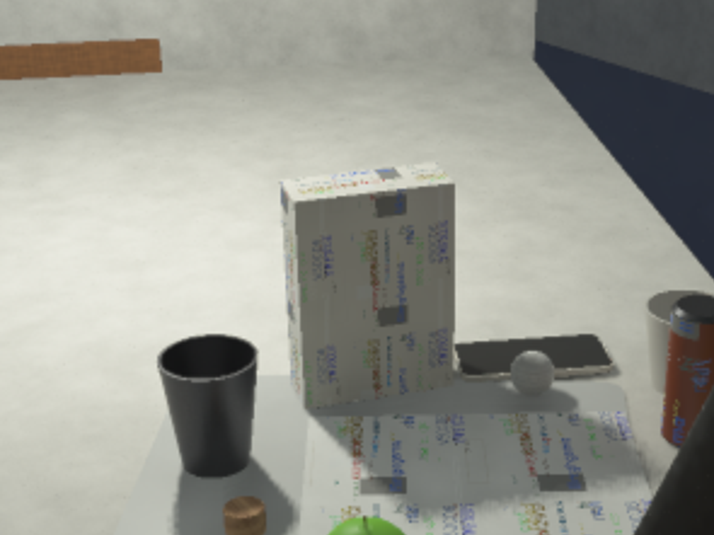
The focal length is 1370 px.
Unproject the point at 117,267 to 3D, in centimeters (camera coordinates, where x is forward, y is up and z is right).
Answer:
(162.5, -0.1, -28.1)

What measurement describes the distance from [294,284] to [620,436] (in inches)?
12.99

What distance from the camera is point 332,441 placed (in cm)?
124.6

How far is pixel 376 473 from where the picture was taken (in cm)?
119.5

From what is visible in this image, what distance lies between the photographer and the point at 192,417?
1.164 meters

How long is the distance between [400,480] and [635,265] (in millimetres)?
535

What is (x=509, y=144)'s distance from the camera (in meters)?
1.997

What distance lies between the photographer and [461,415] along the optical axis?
128.3 cm

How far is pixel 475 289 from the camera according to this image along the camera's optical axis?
5.068ft

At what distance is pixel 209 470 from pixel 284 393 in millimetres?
161

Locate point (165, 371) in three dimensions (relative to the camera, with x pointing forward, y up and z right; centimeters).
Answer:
(115.8, -8.8, -16.1)

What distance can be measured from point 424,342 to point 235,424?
0.223 meters

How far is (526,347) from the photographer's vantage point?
138.9 centimetres

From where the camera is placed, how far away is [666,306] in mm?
1335
